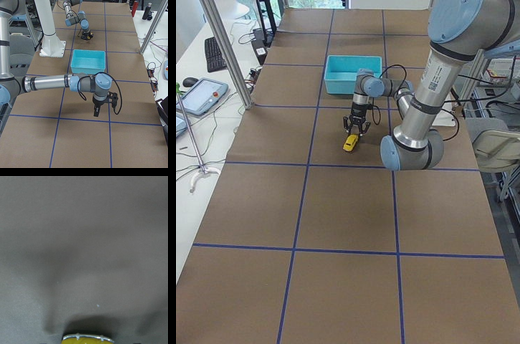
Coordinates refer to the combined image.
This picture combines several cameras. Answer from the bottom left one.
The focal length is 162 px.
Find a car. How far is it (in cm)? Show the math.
Pixel: (86, 339)
Endpoints: (62, 338), (110, 338)
Size in pixels = 110 - 62 = 48 px
Physical size ~ 4.1 cm
Depth = focal length * physical size / size in pixels = 162 * 4.1 / 48 = 13.8 cm
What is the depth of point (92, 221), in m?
0.091
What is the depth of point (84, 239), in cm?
9.7
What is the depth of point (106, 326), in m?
0.141
